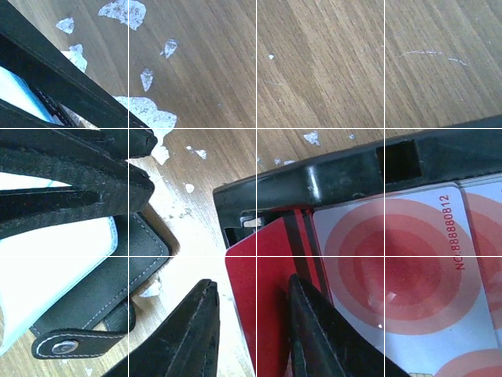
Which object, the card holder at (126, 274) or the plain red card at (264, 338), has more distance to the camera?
the card holder

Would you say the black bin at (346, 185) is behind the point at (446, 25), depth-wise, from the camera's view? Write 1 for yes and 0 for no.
0

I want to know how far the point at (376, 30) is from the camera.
12.6 centimeters

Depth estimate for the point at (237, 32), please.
14.0 centimeters

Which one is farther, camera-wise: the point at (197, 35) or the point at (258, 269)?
the point at (197, 35)

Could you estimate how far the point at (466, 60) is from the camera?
11.9 centimeters

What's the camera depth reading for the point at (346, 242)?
12.2 centimeters

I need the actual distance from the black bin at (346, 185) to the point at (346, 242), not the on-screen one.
7.0 centimeters

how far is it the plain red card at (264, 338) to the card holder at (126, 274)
10.4 centimeters

